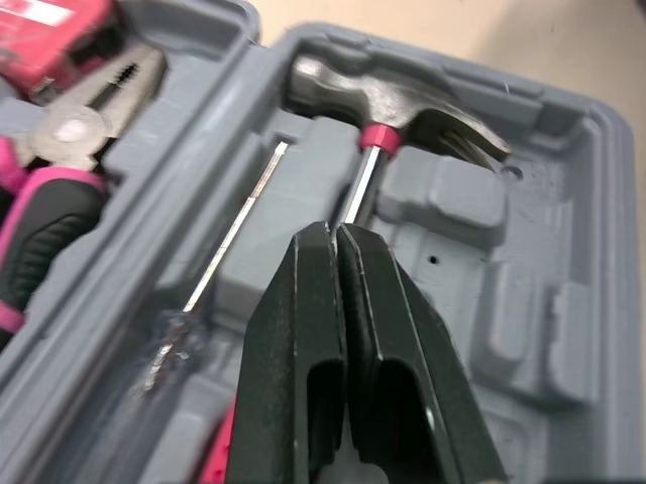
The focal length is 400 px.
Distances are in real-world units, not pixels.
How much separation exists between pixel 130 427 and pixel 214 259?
0.043 m

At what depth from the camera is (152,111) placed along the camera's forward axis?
123 millimetres

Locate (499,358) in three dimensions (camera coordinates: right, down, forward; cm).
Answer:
(4.3, 2.9, 9.5)

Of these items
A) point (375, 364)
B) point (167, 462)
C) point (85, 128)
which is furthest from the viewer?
point (85, 128)

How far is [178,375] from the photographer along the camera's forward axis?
9.4cm

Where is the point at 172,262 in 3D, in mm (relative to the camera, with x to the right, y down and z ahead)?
(-39, 6, 102)

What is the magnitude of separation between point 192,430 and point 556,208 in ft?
0.396

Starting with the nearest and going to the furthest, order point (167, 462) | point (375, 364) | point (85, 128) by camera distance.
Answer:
point (375, 364) → point (167, 462) → point (85, 128)

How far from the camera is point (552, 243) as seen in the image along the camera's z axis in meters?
0.115

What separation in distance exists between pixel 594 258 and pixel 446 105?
65mm

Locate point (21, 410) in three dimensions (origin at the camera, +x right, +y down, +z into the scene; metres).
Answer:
(-0.063, 0.036, 0.081)

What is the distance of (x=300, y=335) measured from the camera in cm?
6.0

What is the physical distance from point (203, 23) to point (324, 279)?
13.3cm

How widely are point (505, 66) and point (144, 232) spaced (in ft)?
0.527

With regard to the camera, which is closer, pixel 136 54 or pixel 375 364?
pixel 375 364

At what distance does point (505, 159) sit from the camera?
12.6 centimetres

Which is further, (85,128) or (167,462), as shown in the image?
(85,128)

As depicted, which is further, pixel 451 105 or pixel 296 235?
pixel 451 105

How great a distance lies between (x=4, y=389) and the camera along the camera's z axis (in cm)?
8.4

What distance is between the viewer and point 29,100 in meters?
0.130

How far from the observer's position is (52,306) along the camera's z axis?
0.091 meters

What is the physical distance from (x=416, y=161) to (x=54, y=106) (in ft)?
0.374

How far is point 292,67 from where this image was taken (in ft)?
0.455
